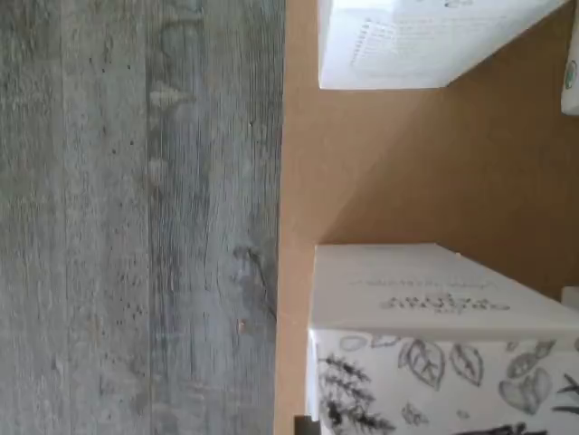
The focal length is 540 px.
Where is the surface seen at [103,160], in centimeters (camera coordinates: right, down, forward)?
(-12.8, -4.4, 36.2)

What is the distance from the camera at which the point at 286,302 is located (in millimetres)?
300

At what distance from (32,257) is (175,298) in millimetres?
99

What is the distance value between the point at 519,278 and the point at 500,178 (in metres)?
0.054

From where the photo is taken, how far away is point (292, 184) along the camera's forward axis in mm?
295

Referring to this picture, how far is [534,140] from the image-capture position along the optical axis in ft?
0.936

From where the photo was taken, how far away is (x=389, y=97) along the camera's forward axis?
0.288m

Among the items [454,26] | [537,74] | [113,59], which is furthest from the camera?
[113,59]

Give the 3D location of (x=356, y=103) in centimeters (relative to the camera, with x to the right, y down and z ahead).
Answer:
(3.2, -6.5, 29.0)

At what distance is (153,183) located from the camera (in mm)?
364

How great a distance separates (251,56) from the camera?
357 millimetres

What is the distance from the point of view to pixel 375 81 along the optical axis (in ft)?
0.855

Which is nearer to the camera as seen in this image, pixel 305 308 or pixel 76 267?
pixel 305 308

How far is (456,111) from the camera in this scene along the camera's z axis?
11.29 inches

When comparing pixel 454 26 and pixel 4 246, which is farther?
pixel 4 246

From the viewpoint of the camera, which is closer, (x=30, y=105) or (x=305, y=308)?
(x=305, y=308)

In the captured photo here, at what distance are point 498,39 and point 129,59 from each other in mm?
253

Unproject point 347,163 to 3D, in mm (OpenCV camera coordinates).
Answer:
(27, -34, 292)

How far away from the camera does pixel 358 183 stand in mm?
293

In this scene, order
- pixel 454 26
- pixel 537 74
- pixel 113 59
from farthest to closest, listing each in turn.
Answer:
pixel 113 59 > pixel 537 74 > pixel 454 26

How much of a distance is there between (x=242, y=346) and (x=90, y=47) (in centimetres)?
22.0

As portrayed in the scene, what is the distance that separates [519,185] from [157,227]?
0.741 feet

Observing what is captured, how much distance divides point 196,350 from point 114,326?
0.058 meters
